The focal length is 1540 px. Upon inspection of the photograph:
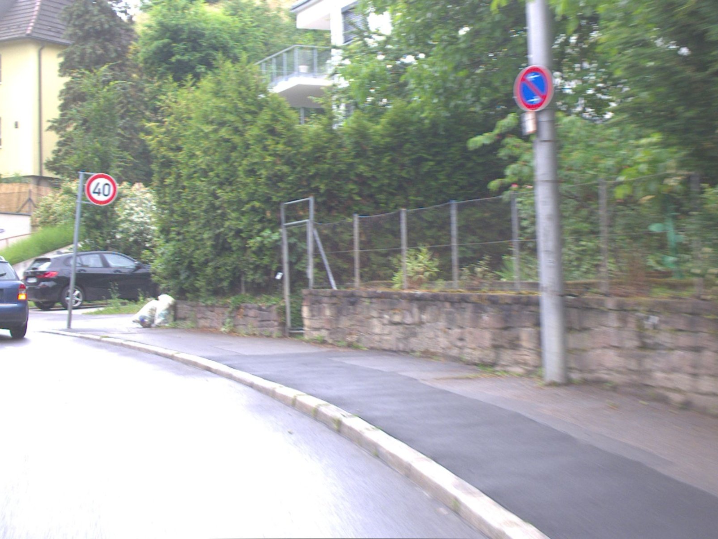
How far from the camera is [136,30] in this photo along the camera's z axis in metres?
62.4

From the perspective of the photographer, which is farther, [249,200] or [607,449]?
[249,200]

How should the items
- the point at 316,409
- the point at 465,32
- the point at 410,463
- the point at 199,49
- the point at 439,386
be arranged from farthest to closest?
the point at 199,49 > the point at 465,32 > the point at 439,386 > the point at 316,409 > the point at 410,463

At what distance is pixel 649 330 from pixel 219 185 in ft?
49.3

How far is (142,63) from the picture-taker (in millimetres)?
62760

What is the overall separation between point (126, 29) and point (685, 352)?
52.9m

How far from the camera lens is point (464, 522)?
27.5ft

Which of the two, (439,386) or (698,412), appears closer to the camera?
(698,412)

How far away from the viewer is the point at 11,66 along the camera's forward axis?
6825cm

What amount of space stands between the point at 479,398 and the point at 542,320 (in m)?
2.08

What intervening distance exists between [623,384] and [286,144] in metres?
12.6

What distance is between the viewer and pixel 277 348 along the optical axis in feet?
69.5

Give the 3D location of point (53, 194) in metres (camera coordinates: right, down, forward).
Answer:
(-11.76, -2.87, 59.04)

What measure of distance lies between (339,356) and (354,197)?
6576mm

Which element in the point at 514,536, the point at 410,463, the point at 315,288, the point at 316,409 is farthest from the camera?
the point at 315,288

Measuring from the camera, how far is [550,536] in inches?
297

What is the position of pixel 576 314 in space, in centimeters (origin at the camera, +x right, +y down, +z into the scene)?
(197, 41, 1394)

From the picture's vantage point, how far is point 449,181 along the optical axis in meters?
25.5

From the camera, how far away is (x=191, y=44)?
66307mm

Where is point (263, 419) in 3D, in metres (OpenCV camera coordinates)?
(-0.83, 1.29, 13.30)

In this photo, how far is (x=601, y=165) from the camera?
2189 centimetres

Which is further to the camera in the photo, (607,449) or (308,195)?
(308,195)

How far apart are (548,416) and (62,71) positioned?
58.3m
